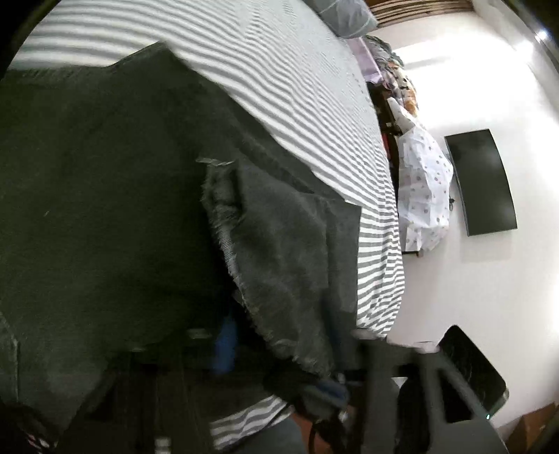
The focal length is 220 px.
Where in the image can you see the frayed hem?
[229,251]

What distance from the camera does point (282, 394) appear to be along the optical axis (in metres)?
0.094

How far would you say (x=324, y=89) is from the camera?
327 millimetres

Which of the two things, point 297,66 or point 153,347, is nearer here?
point 153,347

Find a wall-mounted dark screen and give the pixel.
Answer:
(485,181)

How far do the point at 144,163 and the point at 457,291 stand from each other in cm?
209.1

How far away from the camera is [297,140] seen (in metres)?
0.230

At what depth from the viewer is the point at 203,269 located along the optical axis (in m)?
0.131

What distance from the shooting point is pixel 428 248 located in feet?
4.609

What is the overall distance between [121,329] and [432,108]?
2.550 m

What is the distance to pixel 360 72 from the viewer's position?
76.3cm

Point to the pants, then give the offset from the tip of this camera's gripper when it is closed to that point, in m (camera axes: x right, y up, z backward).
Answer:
(105, 192), offset (-0.096, 0.058, 0.044)

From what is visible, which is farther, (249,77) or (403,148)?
(403,148)

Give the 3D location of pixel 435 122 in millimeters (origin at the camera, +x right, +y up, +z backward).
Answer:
(1533, 1114, -1481)

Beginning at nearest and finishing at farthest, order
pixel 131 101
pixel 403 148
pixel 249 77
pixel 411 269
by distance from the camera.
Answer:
pixel 131 101
pixel 249 77
pixel 403 148
pixel 411 269

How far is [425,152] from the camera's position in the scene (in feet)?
4.119

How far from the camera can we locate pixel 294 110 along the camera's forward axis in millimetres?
234

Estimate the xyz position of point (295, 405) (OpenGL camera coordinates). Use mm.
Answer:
(8, -90, -88)

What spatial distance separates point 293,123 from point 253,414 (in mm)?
326

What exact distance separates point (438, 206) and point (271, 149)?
1.549 m
